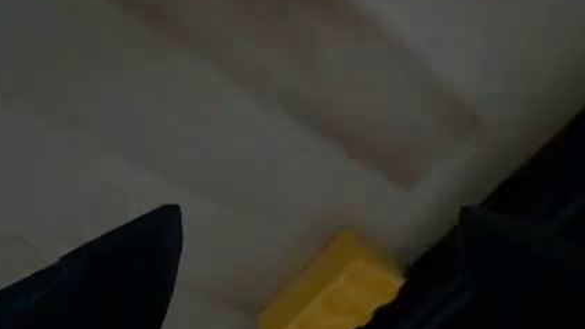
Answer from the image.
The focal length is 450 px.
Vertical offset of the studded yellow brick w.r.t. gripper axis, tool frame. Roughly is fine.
Down by 3 inches
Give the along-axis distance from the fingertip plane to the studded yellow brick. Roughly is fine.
Around 3 inches
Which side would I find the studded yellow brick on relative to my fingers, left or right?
Right
